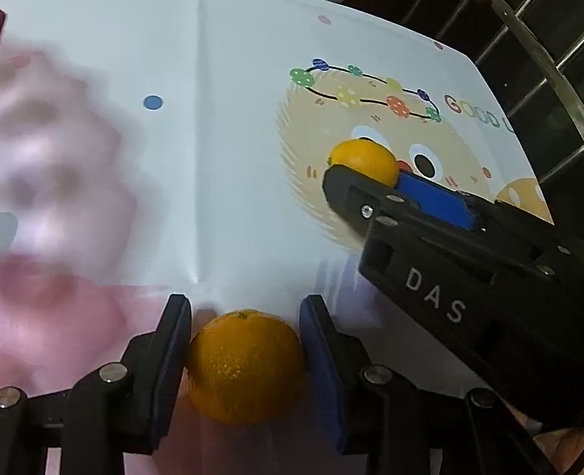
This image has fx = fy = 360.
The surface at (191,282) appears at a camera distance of 14 cm.
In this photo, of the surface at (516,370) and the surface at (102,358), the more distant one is the surface at (102,358).
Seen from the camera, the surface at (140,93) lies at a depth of 17 cm.
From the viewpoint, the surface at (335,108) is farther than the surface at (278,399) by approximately 12 cm.
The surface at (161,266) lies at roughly 14 cm from the camera.
